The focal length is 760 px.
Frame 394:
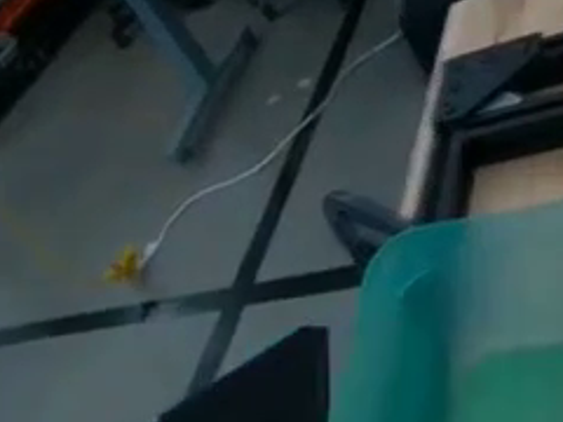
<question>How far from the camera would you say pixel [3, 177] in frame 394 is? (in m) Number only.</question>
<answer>2.89</answer>
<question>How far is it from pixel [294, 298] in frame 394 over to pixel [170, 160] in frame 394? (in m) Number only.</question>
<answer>0.89</answer>
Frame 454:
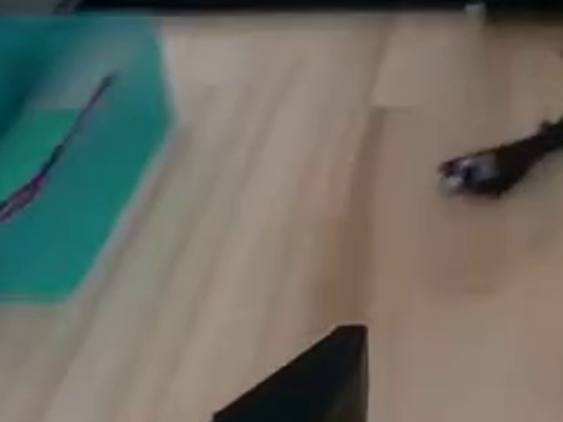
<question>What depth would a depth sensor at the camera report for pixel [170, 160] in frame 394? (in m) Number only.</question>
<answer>2.29</answer>
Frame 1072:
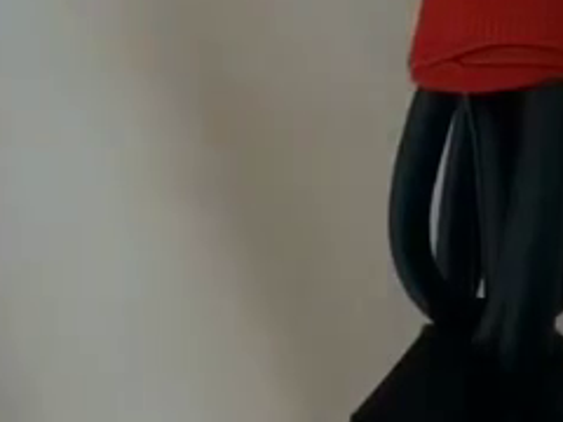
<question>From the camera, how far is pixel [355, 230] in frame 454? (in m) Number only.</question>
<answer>0.42</answer>
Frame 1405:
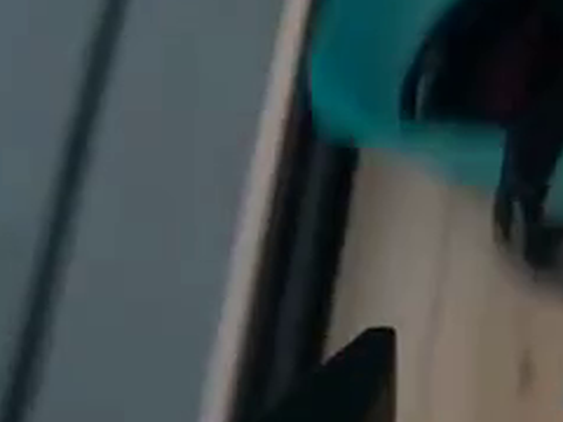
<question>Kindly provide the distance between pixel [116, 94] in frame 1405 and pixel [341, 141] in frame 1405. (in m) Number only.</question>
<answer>1.15</answer>
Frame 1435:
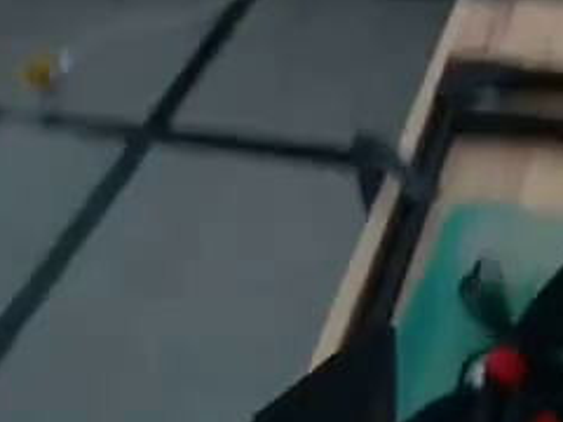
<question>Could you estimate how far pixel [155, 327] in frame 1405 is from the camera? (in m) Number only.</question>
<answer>1.17</answer>
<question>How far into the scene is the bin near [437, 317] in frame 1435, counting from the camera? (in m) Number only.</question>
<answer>0.46</answer>
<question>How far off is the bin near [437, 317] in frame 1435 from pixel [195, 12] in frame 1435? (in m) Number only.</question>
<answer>1.75</answer>
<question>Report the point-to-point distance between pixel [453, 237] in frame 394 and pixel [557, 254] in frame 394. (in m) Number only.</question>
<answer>0.04</answer>
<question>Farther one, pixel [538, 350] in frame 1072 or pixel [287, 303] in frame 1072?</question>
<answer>pixel [287, 303] in frame 1072</answer>
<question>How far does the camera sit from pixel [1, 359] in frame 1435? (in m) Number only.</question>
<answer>1.44</answer>
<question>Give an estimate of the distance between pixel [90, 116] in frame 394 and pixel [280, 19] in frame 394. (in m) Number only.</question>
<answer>0.77</answer>
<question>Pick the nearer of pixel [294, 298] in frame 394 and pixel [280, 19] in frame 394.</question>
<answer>pixel [294, 298] in frame 394</answer>
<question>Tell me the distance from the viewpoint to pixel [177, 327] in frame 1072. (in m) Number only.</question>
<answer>0.21</answer>
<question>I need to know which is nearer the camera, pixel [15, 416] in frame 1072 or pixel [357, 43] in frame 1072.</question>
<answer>pixel [357, 43] in frame 1072</answer>
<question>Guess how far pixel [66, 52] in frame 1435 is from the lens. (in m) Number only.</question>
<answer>2.08</answer>
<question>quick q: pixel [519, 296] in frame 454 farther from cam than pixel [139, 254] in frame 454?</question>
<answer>No.</answer>
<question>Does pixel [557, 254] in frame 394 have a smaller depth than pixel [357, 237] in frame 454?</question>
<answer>Yes.</answer>
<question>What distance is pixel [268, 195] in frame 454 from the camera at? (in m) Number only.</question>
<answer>0.46</answer>
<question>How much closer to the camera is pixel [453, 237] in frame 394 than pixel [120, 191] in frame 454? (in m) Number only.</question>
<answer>0.22</answer>
